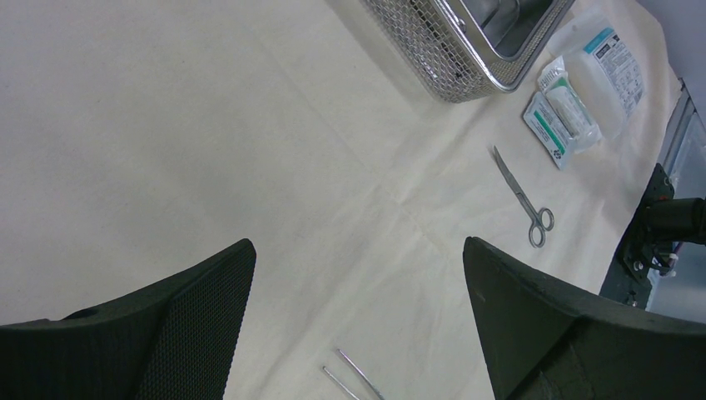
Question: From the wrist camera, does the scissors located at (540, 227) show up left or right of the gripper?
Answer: Right.

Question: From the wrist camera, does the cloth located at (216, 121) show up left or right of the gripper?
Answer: Left.

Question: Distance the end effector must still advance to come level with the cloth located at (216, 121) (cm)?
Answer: 12.1 centimeters.

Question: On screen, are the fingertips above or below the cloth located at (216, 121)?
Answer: Below.

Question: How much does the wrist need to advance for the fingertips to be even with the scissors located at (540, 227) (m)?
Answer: 0.166 meters.

